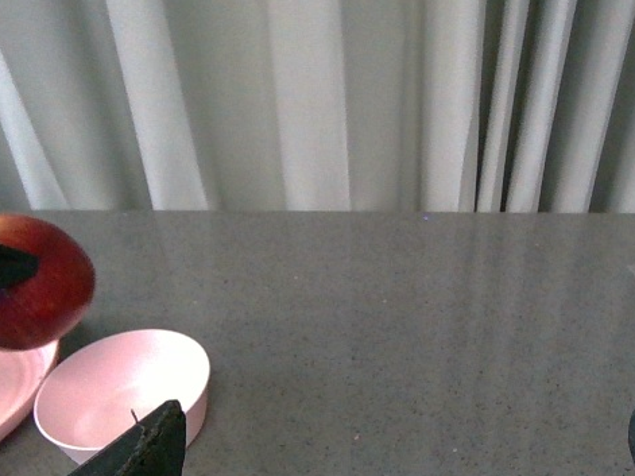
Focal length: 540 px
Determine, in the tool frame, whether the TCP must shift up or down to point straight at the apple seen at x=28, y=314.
down
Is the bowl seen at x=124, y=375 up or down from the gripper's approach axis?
down
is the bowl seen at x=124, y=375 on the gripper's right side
no
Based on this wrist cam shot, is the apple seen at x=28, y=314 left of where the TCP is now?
yes
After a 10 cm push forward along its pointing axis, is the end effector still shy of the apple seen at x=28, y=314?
yes
